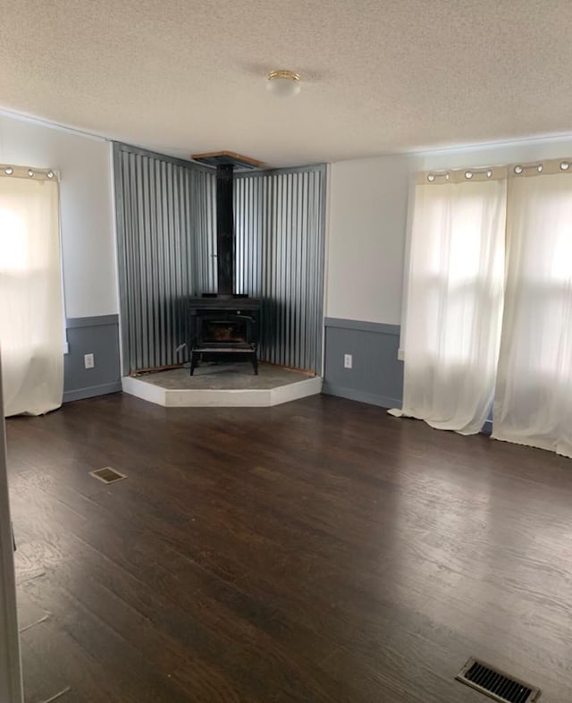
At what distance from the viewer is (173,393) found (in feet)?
14.7

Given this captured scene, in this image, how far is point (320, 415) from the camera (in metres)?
4.43

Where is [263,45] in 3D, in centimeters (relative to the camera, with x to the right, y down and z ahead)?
(-10, -136, 230)

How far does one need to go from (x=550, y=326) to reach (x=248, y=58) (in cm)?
267

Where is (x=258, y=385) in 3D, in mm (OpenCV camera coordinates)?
(-248, 314, 4723)

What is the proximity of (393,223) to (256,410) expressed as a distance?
2010 millimetres

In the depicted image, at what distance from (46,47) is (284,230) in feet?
10.1

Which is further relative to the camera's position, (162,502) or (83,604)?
(162,502)

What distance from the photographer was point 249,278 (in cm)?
567

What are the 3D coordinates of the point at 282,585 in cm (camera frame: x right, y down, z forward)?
(-1, 95, 211)

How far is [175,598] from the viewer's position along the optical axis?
200cm

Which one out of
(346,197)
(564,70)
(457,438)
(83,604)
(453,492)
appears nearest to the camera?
(83,604)

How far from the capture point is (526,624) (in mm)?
1917

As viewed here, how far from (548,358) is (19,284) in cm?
393

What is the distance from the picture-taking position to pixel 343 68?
254 cm

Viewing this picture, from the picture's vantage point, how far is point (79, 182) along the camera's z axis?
429 centimetres

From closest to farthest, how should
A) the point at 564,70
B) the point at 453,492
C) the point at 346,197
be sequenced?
the point at 564,70 → the point at 453,492 → the point at 346,197

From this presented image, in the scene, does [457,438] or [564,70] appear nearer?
[564,70]

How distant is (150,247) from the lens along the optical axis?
4.95 metres

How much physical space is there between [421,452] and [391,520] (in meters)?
1.08

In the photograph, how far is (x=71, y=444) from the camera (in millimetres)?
3574

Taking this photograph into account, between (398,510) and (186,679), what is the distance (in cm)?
148

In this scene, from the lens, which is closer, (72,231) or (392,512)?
(392,512)
